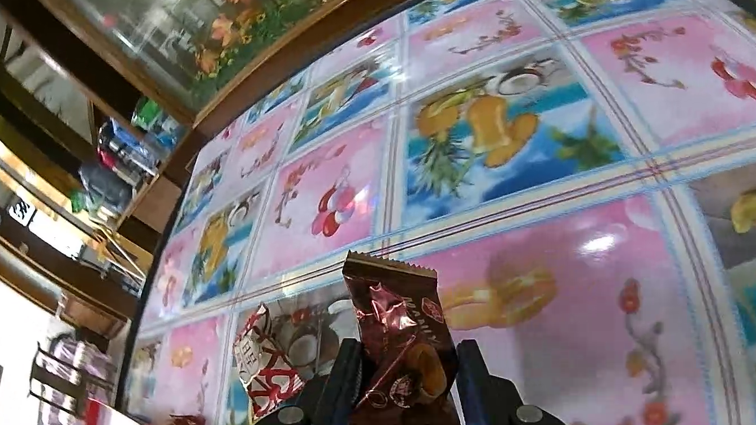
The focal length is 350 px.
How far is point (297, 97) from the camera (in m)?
0.417
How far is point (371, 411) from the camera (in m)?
0.100
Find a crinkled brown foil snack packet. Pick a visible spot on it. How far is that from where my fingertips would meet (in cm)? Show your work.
Where the fingertips would meet: pixel (409, 355), depth ≈ 12.9 cm
Crinkled brown foil snack packet: pixel (405, 405), depth ≈ 10.3 cm
Forward = object depth - fingertip depth = 10.3 - 12.9 = -2.6 cm
Right of the fingertips ≈ -0.2 cm
Down from the fingertips ≈ 0.9 cm
Straight-line distance = √(forward² + right² + down²) = √((-2.6)² + (-0.2)² + 0.9²) = 2.8 cm
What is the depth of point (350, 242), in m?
0.213
